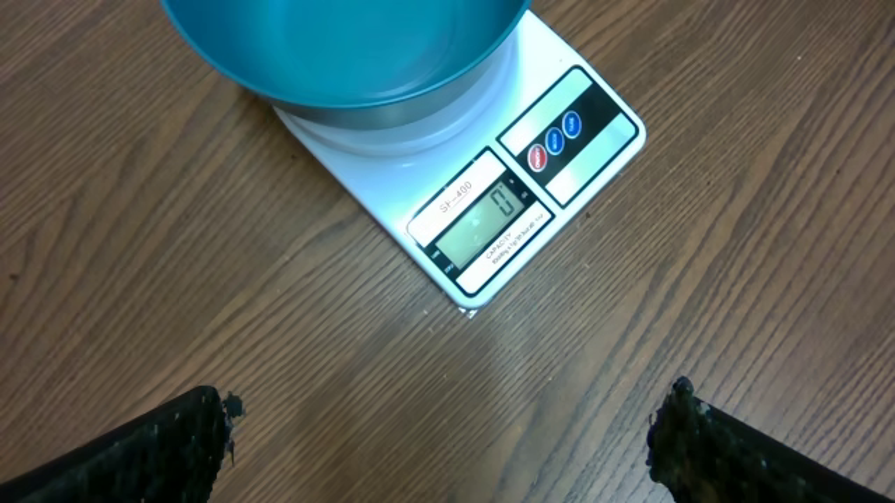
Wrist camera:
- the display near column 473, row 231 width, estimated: 2.0 cm
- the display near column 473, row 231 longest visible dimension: 5.1 cm
